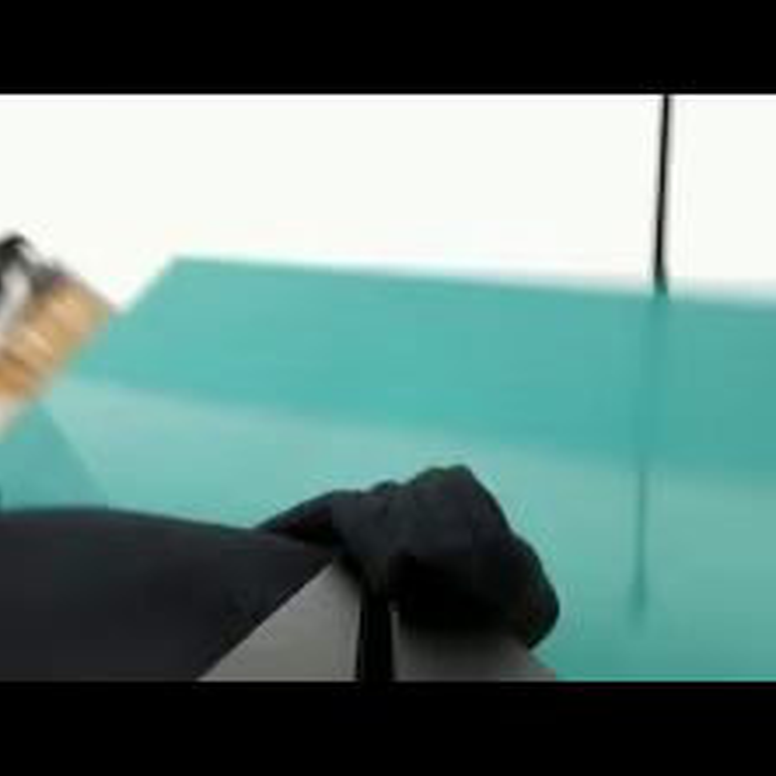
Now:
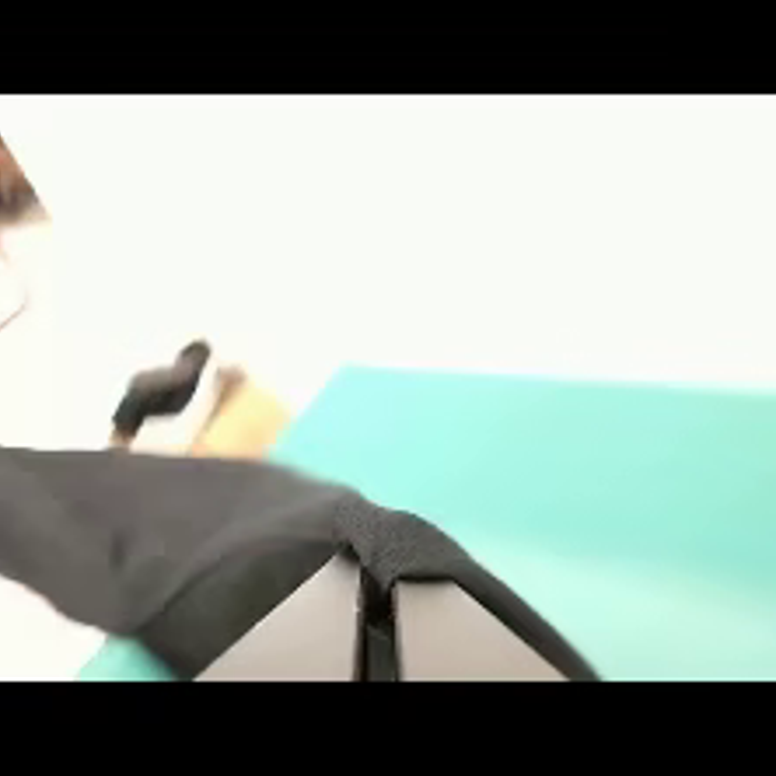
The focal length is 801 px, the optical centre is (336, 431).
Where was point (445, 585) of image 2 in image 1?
on the gripper
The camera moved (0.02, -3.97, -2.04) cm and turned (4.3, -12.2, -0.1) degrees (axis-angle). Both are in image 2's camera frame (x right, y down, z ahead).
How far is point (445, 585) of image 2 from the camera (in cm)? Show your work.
Same point in image 1: it moves with the camera, so can't triangulate
Estimated depth ~ 14.0 cm
